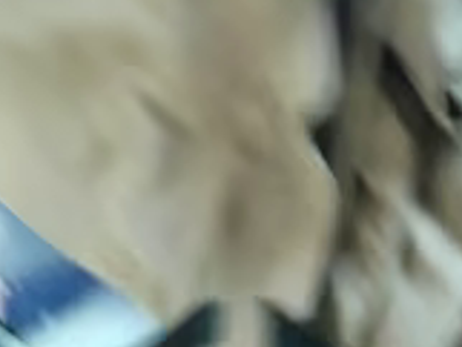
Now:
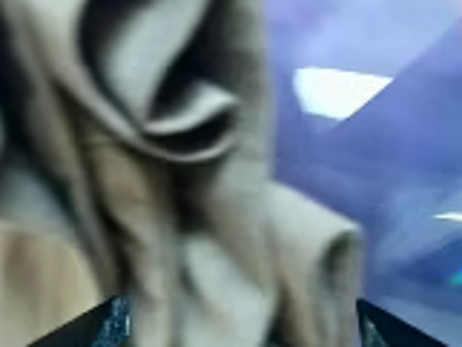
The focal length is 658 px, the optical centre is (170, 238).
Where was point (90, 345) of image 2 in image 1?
on the gripper
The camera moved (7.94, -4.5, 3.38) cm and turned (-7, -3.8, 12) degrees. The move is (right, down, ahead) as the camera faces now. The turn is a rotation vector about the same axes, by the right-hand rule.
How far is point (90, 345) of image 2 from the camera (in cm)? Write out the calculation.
In image 1: it moves with the camera, so can't triangulate
Depth ≈ 13.6 cm
